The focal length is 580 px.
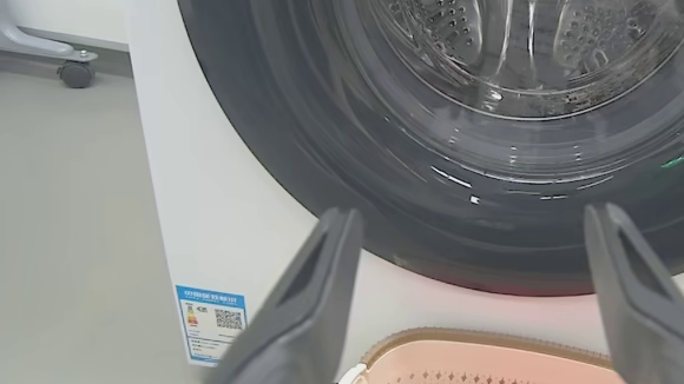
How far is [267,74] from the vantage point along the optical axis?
0.39 m

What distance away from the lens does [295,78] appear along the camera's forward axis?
0.39 m

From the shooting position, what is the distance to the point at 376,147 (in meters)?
0.41

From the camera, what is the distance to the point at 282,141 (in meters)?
0.41

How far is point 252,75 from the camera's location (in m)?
0.39

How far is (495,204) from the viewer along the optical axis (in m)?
0.41
